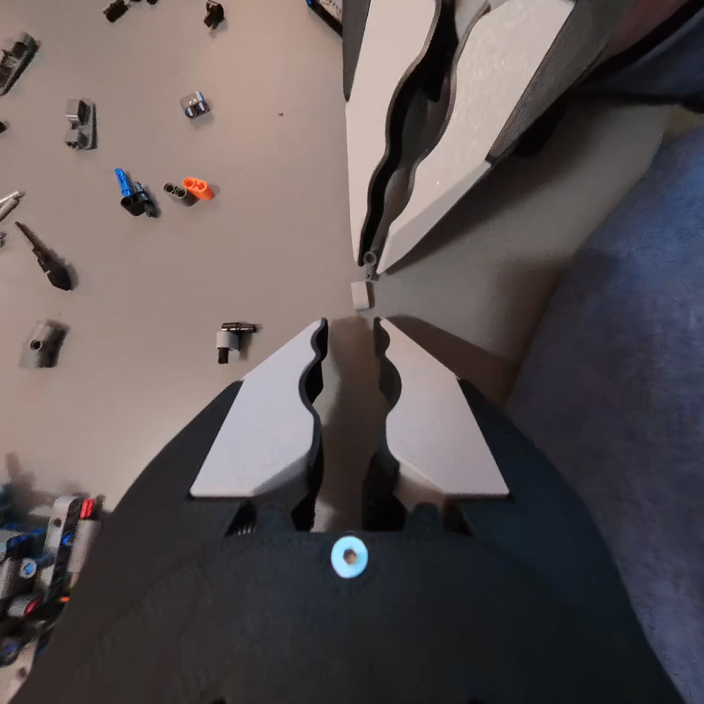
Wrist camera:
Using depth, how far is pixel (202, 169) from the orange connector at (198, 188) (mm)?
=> Approximately 21 millimeters.
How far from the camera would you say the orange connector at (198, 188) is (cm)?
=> Approximately 17.0 centimeters.
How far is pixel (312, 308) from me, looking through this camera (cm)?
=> Approximately 16.3 centimeters.
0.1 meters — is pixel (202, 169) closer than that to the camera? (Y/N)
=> N.
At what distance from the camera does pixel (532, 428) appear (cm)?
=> Approximately 12.2 centimeters.
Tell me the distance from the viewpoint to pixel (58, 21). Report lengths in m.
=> Approximately 0.206 meters.
